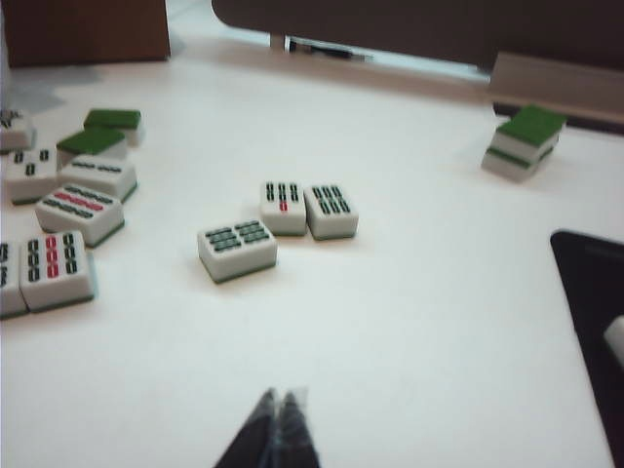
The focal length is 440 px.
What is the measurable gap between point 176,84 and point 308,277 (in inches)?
14.25

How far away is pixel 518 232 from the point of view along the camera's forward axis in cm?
36.3

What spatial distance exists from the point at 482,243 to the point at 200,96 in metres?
0.358

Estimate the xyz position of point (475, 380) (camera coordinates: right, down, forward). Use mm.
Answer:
(84, 79, 242)

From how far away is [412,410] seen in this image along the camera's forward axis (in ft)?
0.733

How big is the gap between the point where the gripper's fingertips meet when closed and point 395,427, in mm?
140

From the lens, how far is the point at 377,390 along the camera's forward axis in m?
0.230

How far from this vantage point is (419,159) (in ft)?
1.473

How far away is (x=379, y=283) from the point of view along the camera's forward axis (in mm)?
295

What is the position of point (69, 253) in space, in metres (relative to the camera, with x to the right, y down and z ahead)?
(-0.144, 0.010, 0.255)

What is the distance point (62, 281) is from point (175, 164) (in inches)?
6.84

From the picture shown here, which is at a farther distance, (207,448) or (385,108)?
(385,108)

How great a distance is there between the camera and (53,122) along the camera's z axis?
16.82 inches

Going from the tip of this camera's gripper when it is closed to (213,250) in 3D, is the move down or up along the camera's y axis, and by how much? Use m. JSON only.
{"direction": "up", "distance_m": 0.029}

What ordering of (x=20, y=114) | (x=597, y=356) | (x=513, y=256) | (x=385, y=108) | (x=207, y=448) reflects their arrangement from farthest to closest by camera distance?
(x=385, y=108)
(x=20, y=114)
(x=513, y=256)
(x=597, y=356)
(x=207, y=448)

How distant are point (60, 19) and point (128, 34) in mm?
74

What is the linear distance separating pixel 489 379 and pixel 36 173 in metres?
0.329

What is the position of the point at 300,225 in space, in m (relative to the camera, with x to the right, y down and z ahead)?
(-0.014, -0.007, 0.318)

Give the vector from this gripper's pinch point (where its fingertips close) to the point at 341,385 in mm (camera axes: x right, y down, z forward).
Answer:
(20, 40, 135)

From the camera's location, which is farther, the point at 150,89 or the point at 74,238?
the point at 150,89

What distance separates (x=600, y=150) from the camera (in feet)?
1.692

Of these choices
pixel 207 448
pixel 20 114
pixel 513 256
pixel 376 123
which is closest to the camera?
pixel 207 448

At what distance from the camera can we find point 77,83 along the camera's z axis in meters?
0.507

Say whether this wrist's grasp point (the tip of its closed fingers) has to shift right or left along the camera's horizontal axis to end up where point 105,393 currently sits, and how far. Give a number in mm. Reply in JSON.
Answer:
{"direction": "left", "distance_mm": 93}

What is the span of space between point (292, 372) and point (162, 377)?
2.56 inches

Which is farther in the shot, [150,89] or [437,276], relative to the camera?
[150,89]

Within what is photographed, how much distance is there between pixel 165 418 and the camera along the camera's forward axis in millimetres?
206
